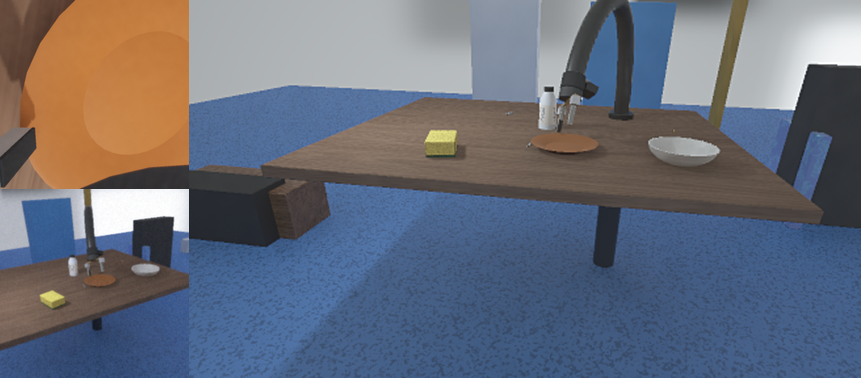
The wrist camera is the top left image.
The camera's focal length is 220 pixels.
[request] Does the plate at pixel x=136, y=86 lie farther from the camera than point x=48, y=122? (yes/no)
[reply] Yes
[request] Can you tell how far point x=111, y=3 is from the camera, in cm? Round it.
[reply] 11
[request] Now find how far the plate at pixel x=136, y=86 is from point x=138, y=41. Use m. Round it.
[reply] 0.03
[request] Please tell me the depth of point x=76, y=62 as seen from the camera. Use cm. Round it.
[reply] 12
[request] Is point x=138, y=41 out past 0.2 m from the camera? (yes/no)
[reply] No
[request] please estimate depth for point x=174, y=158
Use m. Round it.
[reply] 0.19
